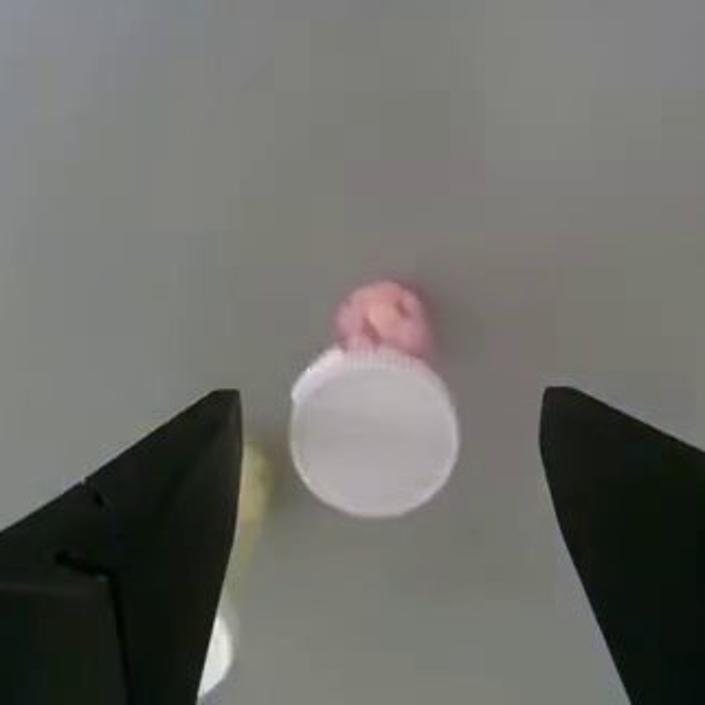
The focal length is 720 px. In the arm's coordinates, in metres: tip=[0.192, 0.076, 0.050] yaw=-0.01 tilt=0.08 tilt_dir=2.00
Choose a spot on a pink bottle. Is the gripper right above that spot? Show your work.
Pink bottle: pixel (374, 424)
Going straight down, the gripper lands at: (410, 427)
Offset right in the picture ≈ -0.006 m
Offset up in the picture ≈ 0.000 m
Picture right, in the arm's axes = (cos(yaw), sin(yaw)) = (cos(-0.01), sin(-0.01)) = (1.000, -0.010)
Picture up, in the arm's axes = (-sin(yaw), cos(yaw)) = (0.010, 1.000)
Move = offset right · picture right + offset up · picture up = -0.006 · (1.000, -0.010) + 0.000 · (0.010, 1.000) = (-0.006, 0.000) m
Goal = tip + move = (0.192, 0.076) + (-0.006, 0.000) = (0.186, 0.076) m
Length of the move = √((-0.006)² + 0.000²) = 0.006 m
Lined up (within 0.02 m)? 0.006 < 0.02, so yes
